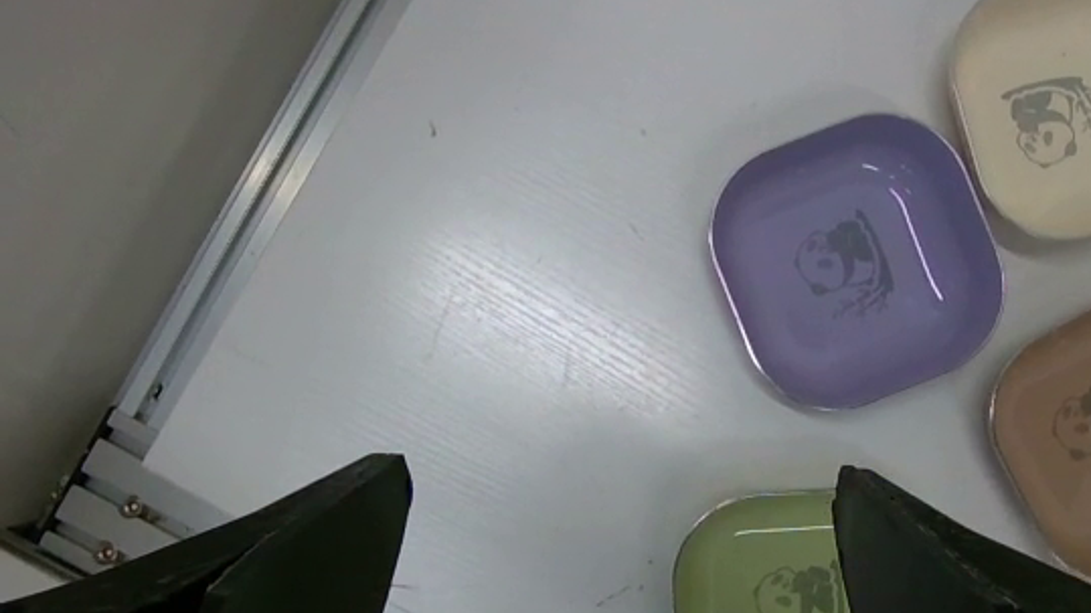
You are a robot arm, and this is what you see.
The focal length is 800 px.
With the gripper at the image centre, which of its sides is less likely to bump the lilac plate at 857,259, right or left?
Left
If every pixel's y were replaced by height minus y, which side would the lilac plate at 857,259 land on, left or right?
Right
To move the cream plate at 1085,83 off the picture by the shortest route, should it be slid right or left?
Right
